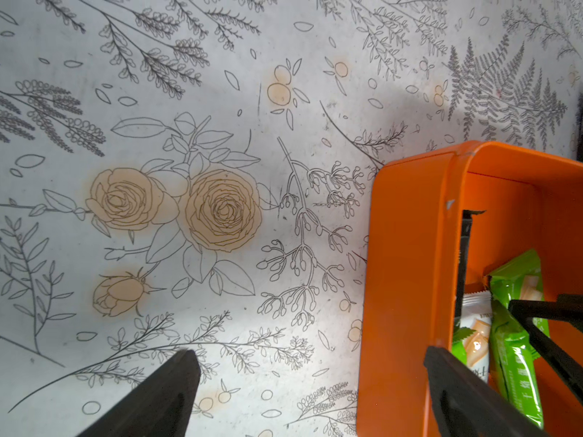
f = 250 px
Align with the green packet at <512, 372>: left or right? Right
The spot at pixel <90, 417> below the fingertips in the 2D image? Yes
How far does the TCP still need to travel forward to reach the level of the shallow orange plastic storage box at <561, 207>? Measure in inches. 5.2in
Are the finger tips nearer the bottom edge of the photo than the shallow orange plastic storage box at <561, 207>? Yes
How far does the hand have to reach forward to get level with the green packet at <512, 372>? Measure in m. 0.050m
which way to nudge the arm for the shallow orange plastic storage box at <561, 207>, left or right Right
